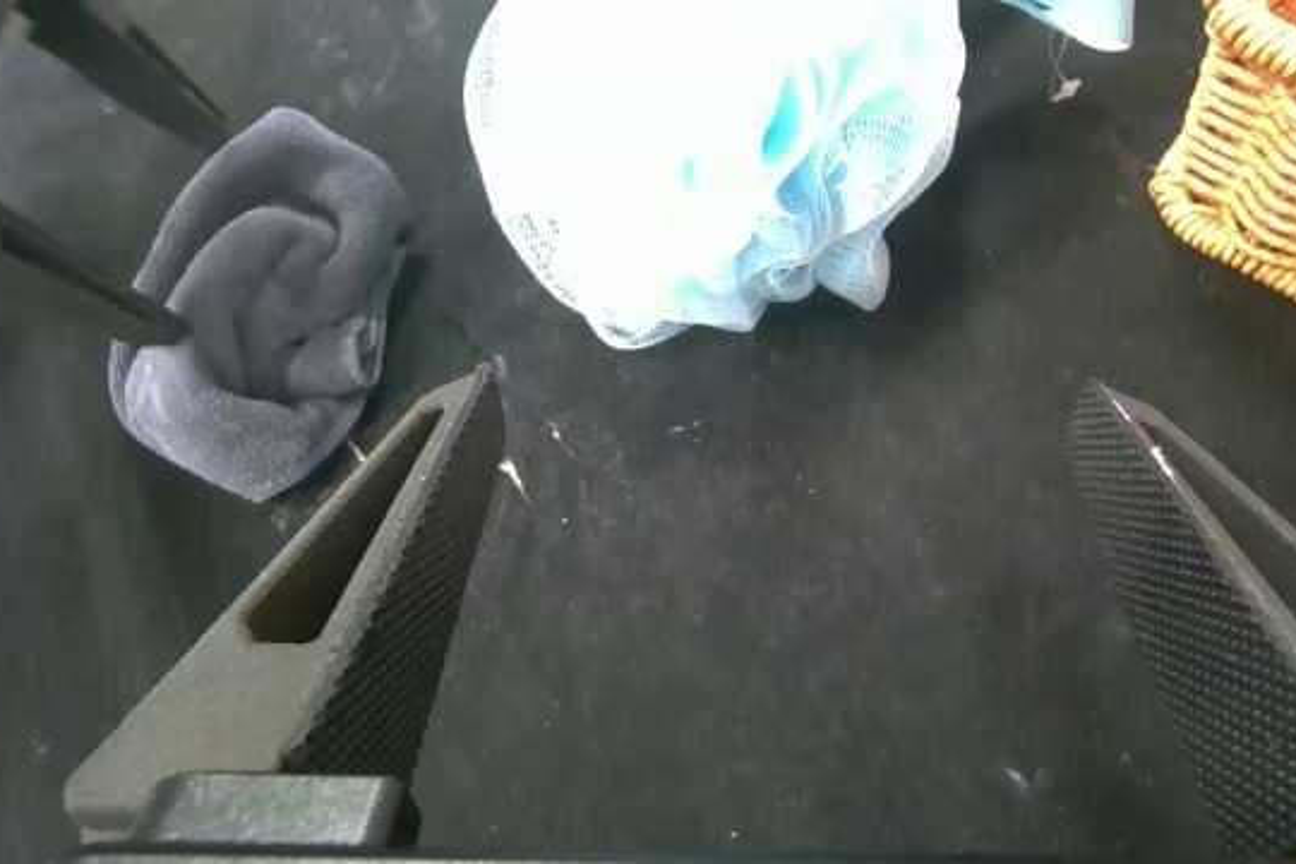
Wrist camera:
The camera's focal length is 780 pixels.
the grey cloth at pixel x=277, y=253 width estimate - 8.7 centimeters
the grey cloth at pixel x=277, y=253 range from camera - 27.1 centimeters
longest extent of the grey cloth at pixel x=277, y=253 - 12.7 centimeters
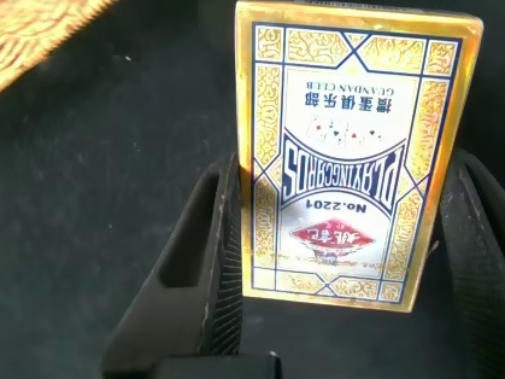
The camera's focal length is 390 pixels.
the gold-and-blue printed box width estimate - 5.6 centimeters
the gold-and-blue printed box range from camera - 9.5 centimeters
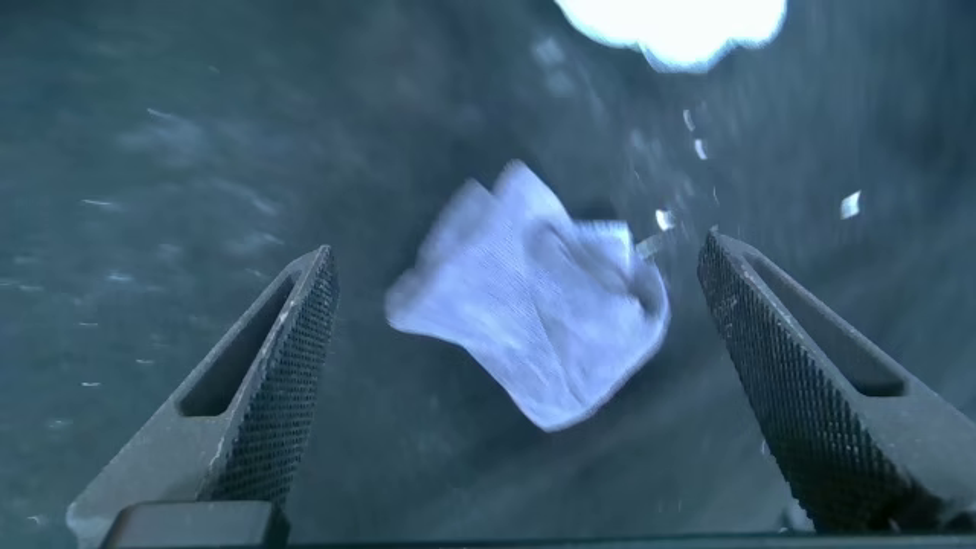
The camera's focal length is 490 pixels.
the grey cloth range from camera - 20.5 centimeters
